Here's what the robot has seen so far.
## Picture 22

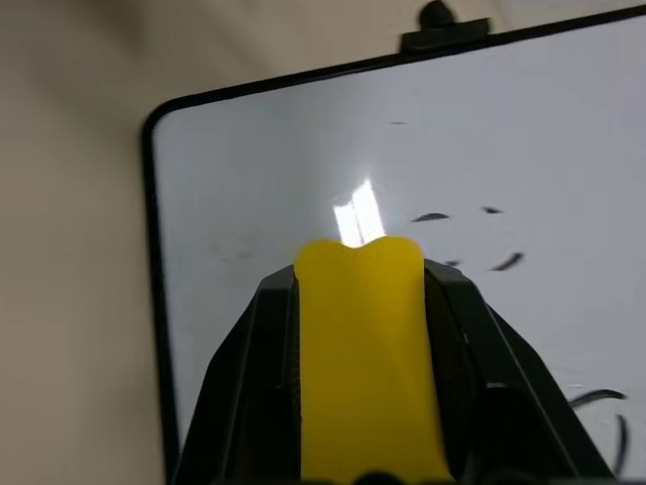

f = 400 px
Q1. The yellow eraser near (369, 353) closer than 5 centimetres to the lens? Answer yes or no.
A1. No.

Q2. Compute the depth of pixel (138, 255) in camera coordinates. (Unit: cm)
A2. It's roughly 13.4 centimetres from the lens.

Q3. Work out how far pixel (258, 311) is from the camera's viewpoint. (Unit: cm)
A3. 7.6 centimetres.

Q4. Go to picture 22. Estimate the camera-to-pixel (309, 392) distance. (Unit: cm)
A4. Somewhere near 7.6 centimetres.

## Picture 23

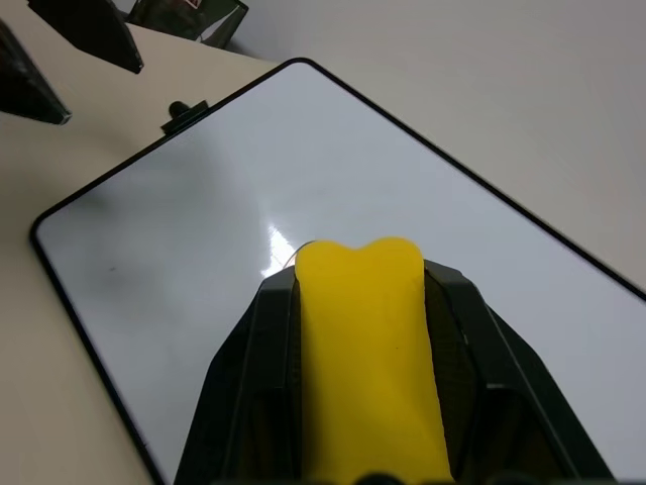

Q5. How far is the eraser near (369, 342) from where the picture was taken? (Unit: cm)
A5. Roughly 8.4 centimetres.

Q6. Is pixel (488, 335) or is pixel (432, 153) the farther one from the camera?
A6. The more distant is pixel (432, 153).

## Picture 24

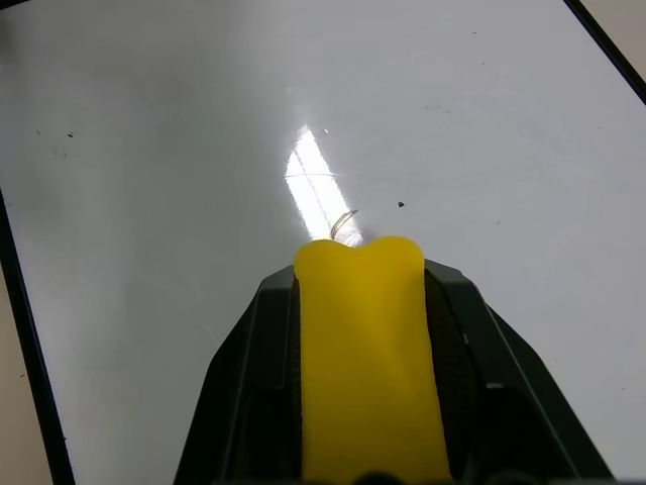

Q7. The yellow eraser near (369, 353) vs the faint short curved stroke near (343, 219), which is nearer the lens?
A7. The yellow eraser is the nearer one.

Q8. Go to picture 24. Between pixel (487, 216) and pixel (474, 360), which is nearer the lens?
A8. Pretty sure it's pixel (474, 360).

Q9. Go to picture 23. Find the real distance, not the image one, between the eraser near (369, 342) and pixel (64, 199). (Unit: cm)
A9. About 20.4 centimetres apart.

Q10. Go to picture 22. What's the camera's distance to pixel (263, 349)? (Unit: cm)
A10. 6.7 centimetres.

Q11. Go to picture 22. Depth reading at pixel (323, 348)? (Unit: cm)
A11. About 8.0 centimetres from the camera.

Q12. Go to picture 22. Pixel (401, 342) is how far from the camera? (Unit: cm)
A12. The camera is 7.9 centimetres from pixel (401, 342).

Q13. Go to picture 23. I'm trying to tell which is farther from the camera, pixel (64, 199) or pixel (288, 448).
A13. Pixel (64, 199), by depth.

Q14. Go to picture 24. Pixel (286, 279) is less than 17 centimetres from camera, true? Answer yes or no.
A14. Yes.

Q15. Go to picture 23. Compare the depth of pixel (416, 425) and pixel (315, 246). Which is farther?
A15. Pixel (315, 246) sits farther back.

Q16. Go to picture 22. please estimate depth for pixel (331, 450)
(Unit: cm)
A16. 7.1 centimetres, roughly.

